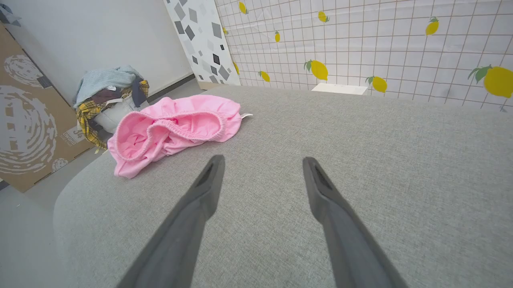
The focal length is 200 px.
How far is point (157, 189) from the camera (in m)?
0.283
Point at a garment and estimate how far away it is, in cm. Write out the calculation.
Position in the image: (182, 122)
Opposite edges: (161, 99), (181, 150)
Span in the image = √((181 - 161)² + (150 - 99)²) = 55 px
Real span ≈ 9.7 cm
Depth = focal length × real span / span in the image = 200 × 9.7 / 55 = 35.3 cm
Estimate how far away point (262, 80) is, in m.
1.164
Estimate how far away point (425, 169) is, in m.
0.199
